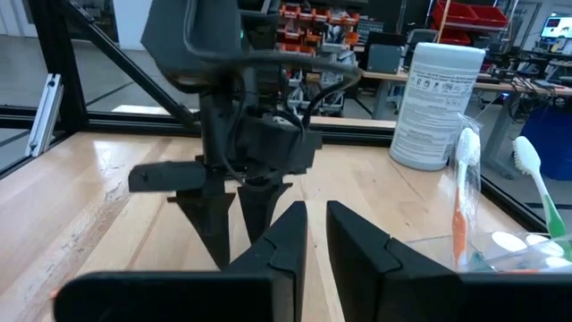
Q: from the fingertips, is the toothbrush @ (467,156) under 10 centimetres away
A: no
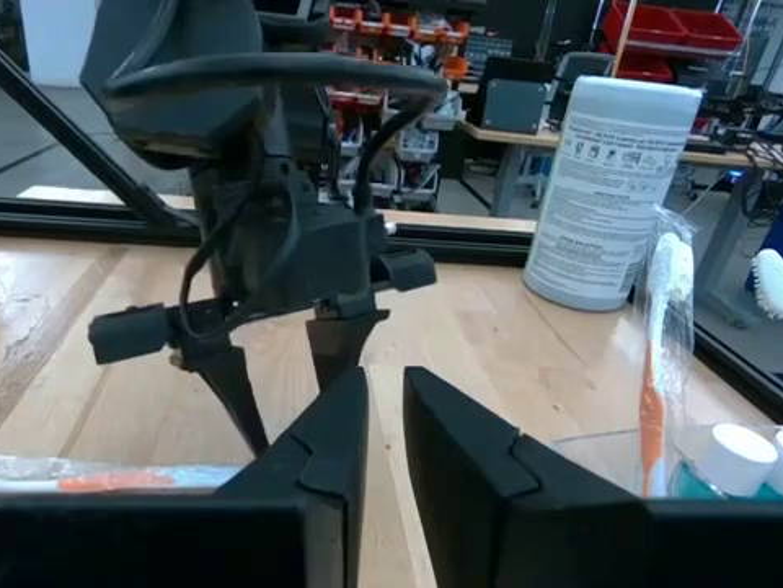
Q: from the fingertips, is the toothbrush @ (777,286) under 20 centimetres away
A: no
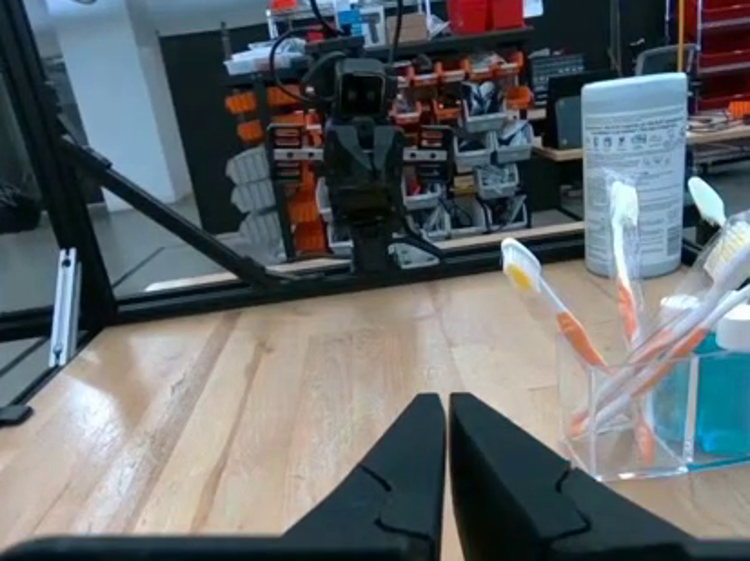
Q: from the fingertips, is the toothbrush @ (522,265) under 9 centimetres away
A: no
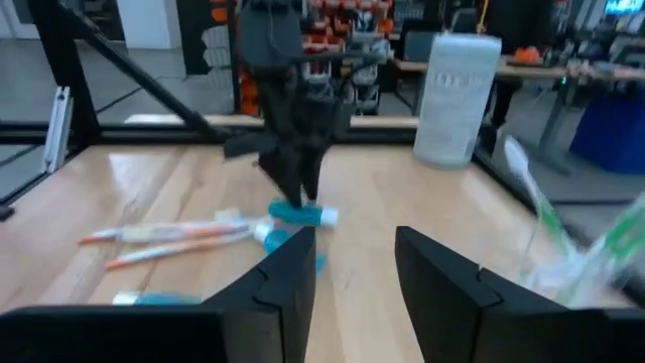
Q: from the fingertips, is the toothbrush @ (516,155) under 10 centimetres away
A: no
